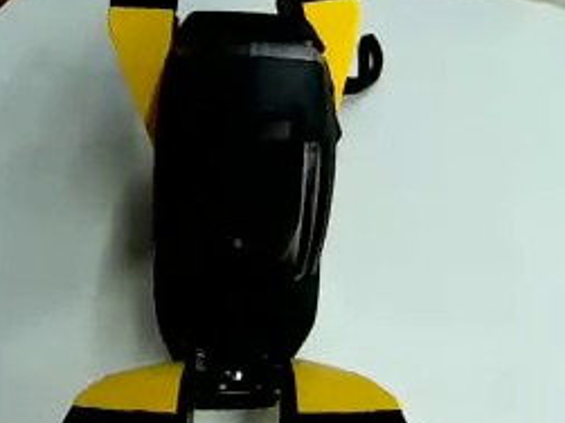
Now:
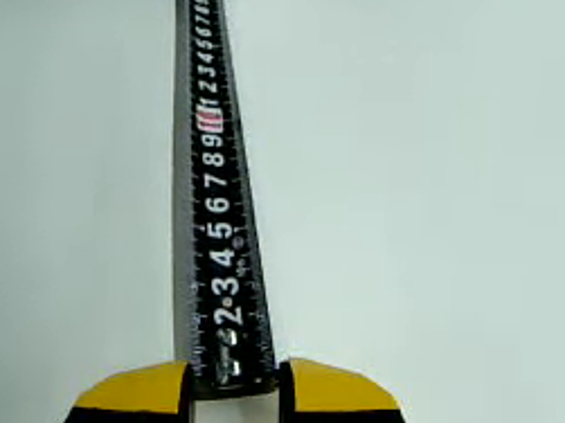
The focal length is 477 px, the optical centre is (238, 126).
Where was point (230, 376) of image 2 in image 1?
moved
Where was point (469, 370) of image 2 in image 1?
out of view
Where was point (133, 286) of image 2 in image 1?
out of view
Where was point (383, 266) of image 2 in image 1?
out of view
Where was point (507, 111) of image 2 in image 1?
out of view
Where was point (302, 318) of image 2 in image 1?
out of view
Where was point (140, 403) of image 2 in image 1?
on the gripper
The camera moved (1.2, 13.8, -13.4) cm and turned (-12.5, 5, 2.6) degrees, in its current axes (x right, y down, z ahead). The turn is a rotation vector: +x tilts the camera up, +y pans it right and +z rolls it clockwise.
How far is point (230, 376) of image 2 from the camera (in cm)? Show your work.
Same point in image 1: it moved, so can't triangulate
Depth ≈ 11.4 cm
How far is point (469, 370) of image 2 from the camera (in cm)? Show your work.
Same point in image 1: out of view, so can't triangulate
Depth ≈ 13.0 cm
